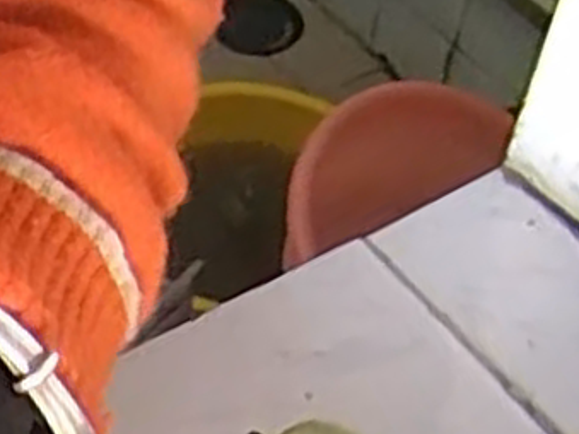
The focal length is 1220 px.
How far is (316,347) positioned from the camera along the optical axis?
33.2 cm

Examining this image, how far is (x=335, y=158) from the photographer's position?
4.201ft

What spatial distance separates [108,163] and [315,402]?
118mm

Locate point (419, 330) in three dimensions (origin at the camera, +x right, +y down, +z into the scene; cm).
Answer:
(3.6, 3.1, 34.2)

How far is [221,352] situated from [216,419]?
2.0 centimetres

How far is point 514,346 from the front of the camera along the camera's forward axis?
0.341m

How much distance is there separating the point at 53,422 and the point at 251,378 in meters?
0.132

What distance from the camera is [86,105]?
229 millimetres

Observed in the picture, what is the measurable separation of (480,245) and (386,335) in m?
0.047

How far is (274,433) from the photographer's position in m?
0.313

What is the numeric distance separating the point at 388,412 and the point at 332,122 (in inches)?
38.84

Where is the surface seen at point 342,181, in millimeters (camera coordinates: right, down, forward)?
(54, -36, 1256)

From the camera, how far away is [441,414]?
32.5 cm

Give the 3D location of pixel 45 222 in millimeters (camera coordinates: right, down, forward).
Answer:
(-43, 1, 213)

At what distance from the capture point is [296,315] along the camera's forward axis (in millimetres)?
339

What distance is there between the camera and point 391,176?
121.9 centimetres

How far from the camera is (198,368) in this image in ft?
1.063
